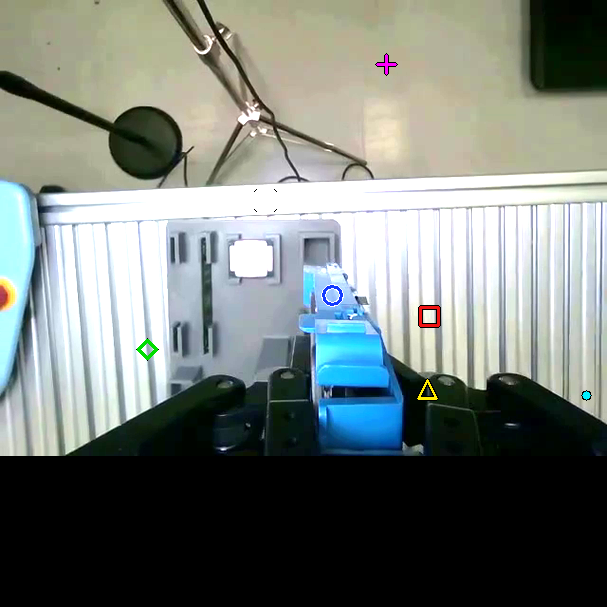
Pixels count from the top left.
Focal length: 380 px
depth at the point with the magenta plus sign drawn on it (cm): 124.0
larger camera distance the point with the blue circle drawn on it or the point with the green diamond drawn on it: point with the green diamond drawn on it
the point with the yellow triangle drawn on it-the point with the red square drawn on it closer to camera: point with the yellow triangle drawn on it
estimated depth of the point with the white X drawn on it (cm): 45.2
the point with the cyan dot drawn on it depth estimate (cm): 46.3
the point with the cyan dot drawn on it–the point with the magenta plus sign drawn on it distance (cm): 109.2
